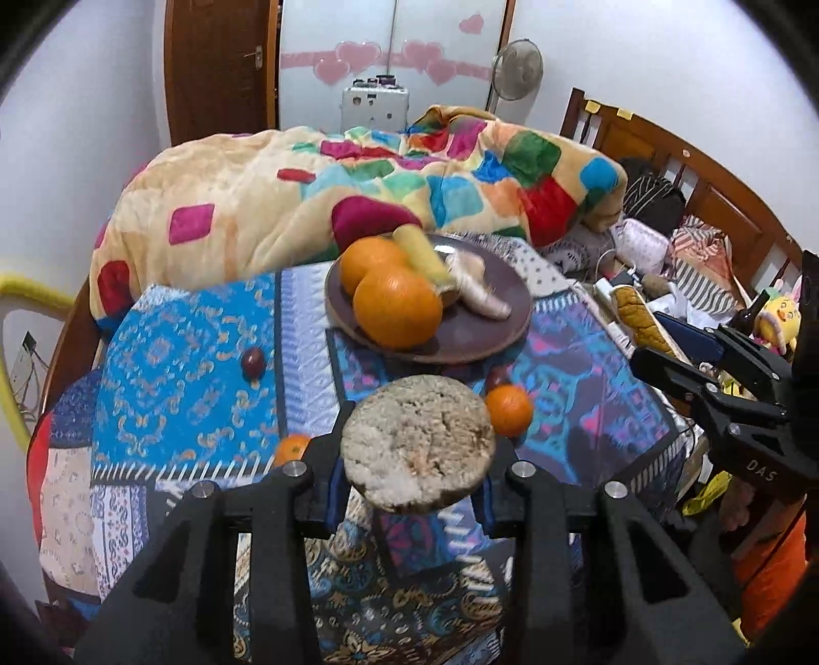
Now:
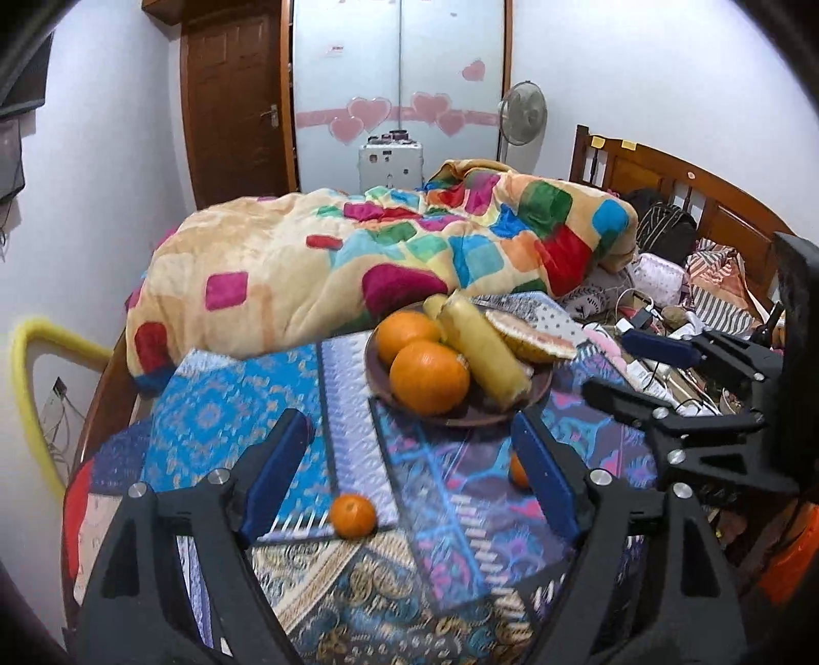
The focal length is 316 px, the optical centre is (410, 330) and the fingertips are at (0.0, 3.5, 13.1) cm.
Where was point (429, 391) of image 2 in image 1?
[396, 319]
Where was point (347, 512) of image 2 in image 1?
[293, 456]
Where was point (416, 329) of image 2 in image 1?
[384, 254]
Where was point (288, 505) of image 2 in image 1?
[232, 449]
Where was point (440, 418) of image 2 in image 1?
[406, 353]
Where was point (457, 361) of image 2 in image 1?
[429, 287]
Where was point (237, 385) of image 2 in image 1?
[189, 317]
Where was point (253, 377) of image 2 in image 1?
[206, 308]
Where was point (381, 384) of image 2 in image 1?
[342, 315]
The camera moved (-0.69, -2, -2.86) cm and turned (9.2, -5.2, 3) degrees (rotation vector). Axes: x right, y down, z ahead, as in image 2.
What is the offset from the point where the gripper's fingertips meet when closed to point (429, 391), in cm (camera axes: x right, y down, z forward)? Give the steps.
Same point in image 1: (396, 319)
Lens distortion: small
With the camera's turn undone = (396, 319) rotated by (-9.2, 5.2, -3) degrees = (426, 370)
Disparity in y = 370 - 391 = -21 px
Pixels from centre = 370 - 330 = 40 px
Depth = (focal length · move down - pixels from centre · move ahead) / disparity = (316 · (-2) - 40 · (-2.86)) / (-21) = (-632 - (-114.4)) / (-21) = -517.6 / (-21) = 24.6 cm
Right of the camera = (x - centre x) · depth / focal length = (429 - 410) · 24.6 / 316 = 1.5 cm
Down from the camera = (y - centre y) · depth / focal length = (391 - 330) · 24.6 / 316 = 4.7 cm
From the fingertips = (right, down, depth) - fingertips = (1.5, 4.7, 24.6) - (0.0, 3.5, 13.1) = (1.5, 1.2, 11.5) cm
Between the fingers? no
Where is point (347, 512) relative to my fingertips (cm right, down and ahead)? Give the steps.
Same point in image 1: (293, 456)
Lens distortion: too large to triangulate
Estimated depth ≈ 18.3 cm
Right of the camera ≈ -4.2 cm
Down from the camera ≈ 12.3 cm
From the fingertips = (right, down, depth) - fingertips = (-4.2, 12.3, 18.3) - (0.0, 3.5, 13.1) = (-4.2, 8.8, 5.2) cm
Between the fingers? no
